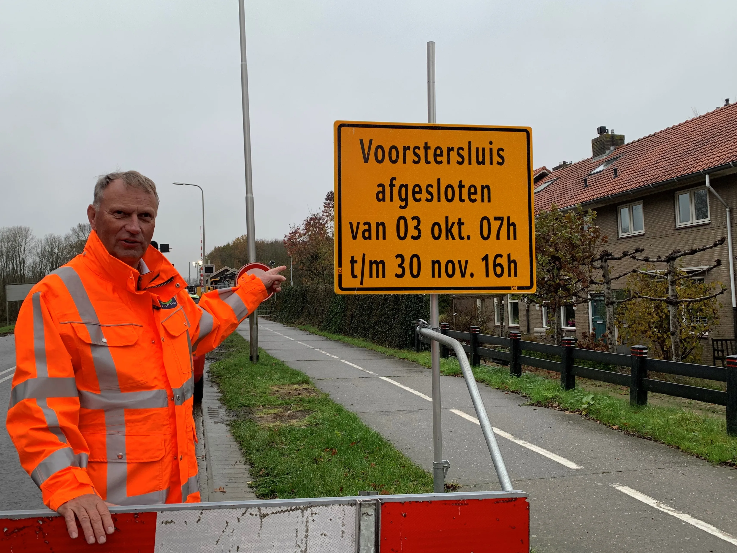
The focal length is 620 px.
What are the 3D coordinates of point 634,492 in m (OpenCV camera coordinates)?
(2.33, 1.89, 5.44)

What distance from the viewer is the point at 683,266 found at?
1872 cm

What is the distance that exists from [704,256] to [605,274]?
20.8 feet

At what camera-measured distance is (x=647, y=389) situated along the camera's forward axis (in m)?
8.55

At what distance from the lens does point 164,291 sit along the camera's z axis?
2.19 metres

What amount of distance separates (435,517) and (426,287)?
3.99ft

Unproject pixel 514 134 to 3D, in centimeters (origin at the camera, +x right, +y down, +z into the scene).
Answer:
(71, -69, 301)

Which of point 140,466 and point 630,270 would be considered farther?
point 630,270

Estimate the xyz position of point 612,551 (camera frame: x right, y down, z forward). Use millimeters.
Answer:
(1662, 1878, 4250)

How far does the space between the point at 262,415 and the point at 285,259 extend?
204 feet

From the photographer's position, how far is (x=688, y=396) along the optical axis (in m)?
7.85

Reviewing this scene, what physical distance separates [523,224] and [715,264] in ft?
36.4

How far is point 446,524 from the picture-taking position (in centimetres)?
188

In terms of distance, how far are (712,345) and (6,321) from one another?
3345cm

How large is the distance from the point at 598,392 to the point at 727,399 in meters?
3.08

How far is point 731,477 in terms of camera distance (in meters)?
5.82

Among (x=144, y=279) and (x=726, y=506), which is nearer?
(x=144, y=279)

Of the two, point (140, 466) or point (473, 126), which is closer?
point (140, 466)

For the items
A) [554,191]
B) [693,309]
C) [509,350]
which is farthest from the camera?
[554,191]

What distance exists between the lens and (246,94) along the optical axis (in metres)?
13.7

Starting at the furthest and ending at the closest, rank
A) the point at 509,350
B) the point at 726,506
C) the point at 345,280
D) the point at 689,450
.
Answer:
1. the point at 509,350
2. the point at 689,450
3. the point at 726,506
4. the point at 345,280

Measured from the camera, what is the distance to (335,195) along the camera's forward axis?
281cm

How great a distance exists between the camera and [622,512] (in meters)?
4.99
